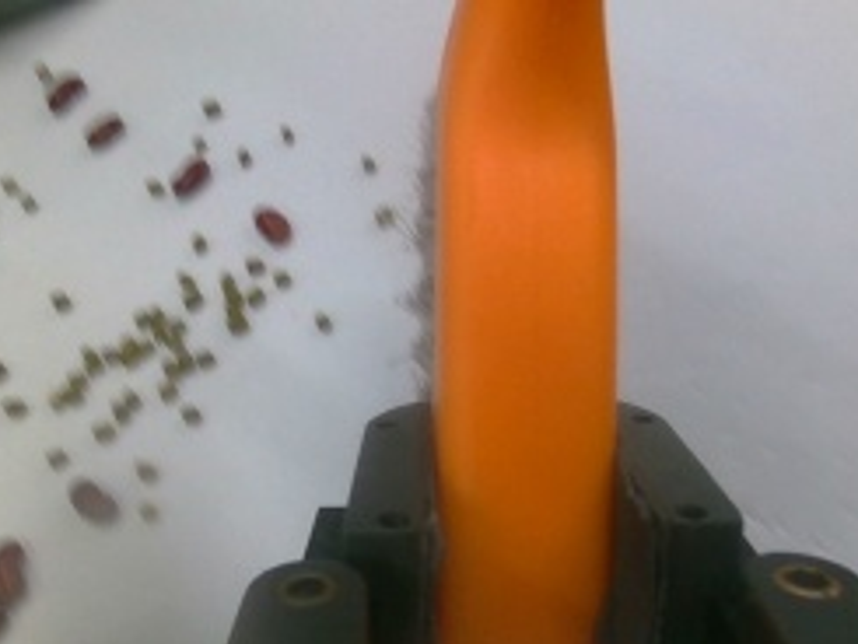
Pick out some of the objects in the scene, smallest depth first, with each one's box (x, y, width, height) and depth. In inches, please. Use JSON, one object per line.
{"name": "red kidney bean", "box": [70, 480, 49, 45], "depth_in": 7.6}
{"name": "red kidney bean", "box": [252, 206, 42, 39], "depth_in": 9.3}
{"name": "red kidney bean", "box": [172, 158, 42, 42], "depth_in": 9.8}
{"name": "red kidney bean", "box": [84, 112, 42, 38], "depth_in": 10.4}
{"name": "red kidney bean", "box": [46, 74, 42, 42], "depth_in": 10.9}

